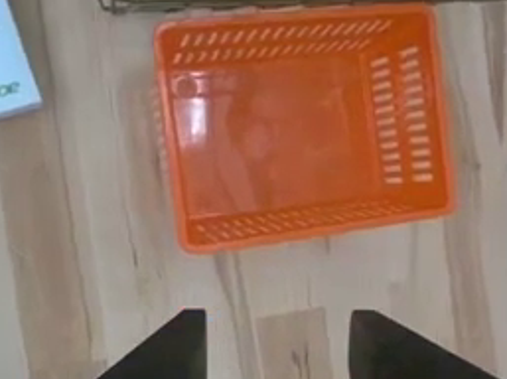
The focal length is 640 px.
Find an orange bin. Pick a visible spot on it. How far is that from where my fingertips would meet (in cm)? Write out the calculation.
Where the fingertips would meet: pixel (281, 329), depth ≈ 10.9 cm
Orange bin: pixel (302, 91), depth ≈ 38.2 cm
Forward = object depth - fingertip depth = 38.2 - 10.9 = 27.3 cm
Right of the fingertips ≈ 3.9 cm
Down from the fingertips ≈ -9.6 cm
Total distance = √(forward² + right² + down²) = √(27.3² + 3.9² + (-9.6)²) = 29.2 cm
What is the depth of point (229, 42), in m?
0.34
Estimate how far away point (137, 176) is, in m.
0.36
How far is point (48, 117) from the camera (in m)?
0.35
